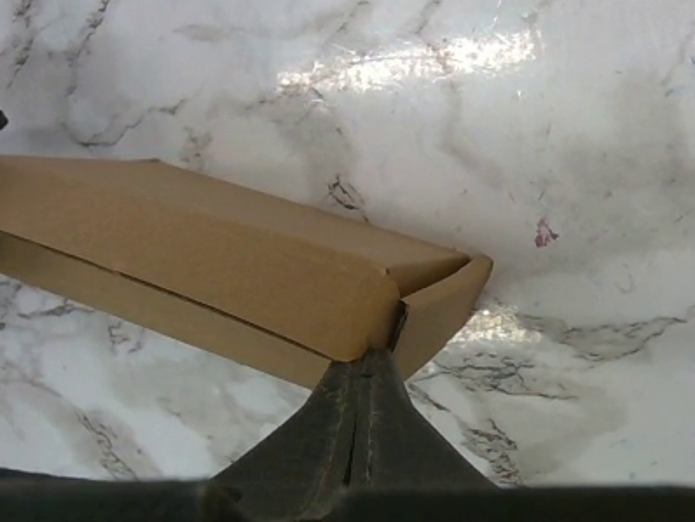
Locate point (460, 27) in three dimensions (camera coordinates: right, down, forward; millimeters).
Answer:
(35, -72, 210)

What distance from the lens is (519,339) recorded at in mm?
219

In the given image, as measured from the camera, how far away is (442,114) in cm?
21.7

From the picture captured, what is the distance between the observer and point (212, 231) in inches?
6.19

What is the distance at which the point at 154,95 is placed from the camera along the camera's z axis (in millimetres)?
261

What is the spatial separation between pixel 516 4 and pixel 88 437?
0.816 ft

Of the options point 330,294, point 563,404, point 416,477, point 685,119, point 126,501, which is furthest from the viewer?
point 563,404

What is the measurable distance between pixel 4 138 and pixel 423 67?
185 mm

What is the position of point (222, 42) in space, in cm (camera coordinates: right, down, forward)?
(-4.3, -7.6, 24.5)

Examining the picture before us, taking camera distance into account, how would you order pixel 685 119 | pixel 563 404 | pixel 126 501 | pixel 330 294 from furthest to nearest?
1. pixel 563 404
2. pixel 685 119
3. pixel 330 294
4. pixel 126 501

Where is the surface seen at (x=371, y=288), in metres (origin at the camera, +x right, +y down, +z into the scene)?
(0.005, 0.006, 0.143)

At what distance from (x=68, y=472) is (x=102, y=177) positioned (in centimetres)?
18.6

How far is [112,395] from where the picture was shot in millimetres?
297

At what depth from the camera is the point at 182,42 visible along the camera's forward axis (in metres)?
0.252

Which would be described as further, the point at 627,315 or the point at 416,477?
the point at 627,315

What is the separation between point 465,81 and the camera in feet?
0.698

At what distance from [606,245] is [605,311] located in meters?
0.021

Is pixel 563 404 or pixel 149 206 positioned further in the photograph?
pixel 563 404

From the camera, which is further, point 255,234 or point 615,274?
point 615,274

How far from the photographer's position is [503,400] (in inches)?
8.87

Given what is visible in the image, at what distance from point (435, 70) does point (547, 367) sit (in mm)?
101

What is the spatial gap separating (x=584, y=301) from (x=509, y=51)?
0.080m

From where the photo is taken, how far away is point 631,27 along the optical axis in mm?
190
